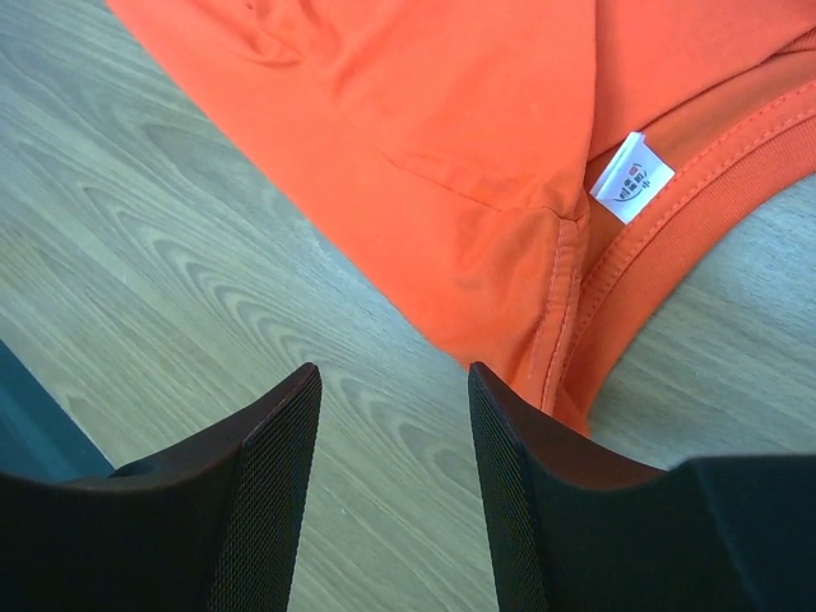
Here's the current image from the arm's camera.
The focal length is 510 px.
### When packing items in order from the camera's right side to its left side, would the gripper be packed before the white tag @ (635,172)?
no

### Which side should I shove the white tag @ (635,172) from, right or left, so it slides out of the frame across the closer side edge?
left

